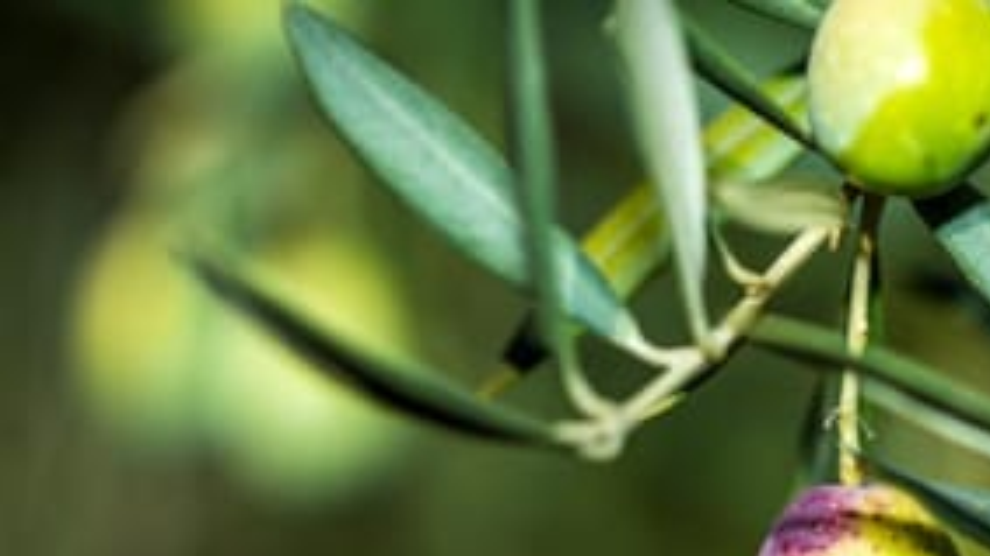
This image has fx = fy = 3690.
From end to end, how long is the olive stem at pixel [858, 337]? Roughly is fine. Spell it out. Two centimetres.
